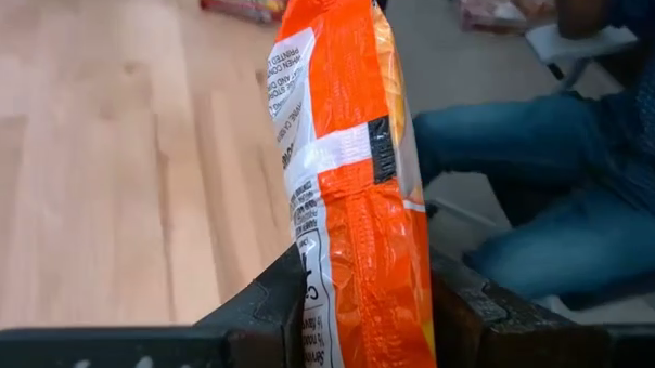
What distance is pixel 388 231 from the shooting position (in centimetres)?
6.8

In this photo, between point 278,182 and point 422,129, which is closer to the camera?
point 278,182

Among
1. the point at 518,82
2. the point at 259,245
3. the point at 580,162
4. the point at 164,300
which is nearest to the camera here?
the point at 164,300

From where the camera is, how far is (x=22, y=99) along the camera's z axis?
42.5cm

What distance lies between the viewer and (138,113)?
1.450 feet

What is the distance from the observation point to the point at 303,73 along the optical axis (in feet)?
0.28

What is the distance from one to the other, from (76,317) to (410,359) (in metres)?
0.36

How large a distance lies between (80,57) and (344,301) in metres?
0.56

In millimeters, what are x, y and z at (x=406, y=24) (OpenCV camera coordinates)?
(447, -909, 2006)

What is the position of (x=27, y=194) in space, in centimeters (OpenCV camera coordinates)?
(-31.7, 1.1, 36.8)

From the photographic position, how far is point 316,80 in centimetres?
8.3

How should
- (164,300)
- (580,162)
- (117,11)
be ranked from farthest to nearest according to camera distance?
(580,162), (117,11), (164,300)

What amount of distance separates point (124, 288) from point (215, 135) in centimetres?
20.1

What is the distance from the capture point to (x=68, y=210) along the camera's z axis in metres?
0.37

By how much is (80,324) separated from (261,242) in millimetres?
179

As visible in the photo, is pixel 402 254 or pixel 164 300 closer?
pixel 402 254

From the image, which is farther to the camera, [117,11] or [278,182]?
[117,11]

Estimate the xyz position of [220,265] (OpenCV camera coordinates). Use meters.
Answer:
(-0.110, 0.085, 0.362)

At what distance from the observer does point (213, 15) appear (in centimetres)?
55.7

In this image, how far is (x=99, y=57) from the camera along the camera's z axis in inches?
18.76

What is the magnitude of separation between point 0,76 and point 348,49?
1.819ft

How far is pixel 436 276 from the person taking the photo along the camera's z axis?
0.07 m

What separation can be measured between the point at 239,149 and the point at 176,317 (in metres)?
0.20
